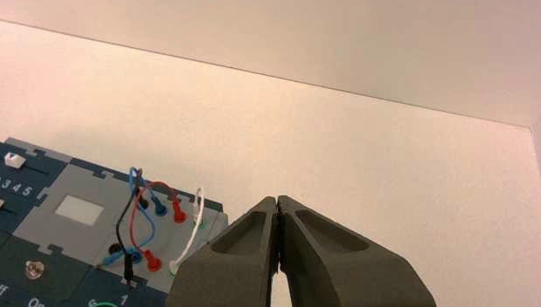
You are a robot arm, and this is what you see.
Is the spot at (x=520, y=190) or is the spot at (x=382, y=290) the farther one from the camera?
The spot at (x=520, y=190).
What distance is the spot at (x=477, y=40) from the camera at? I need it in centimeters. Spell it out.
Fifty-four centimetres.
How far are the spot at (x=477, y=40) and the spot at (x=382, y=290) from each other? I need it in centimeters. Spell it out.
Fifty-seven centimetres.
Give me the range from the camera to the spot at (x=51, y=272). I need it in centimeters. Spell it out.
Thirty-five centimetres.
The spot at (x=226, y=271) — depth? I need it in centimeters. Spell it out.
Eight centimetres.
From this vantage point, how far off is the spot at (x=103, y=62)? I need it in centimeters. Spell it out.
Sixty-eight centimetres.
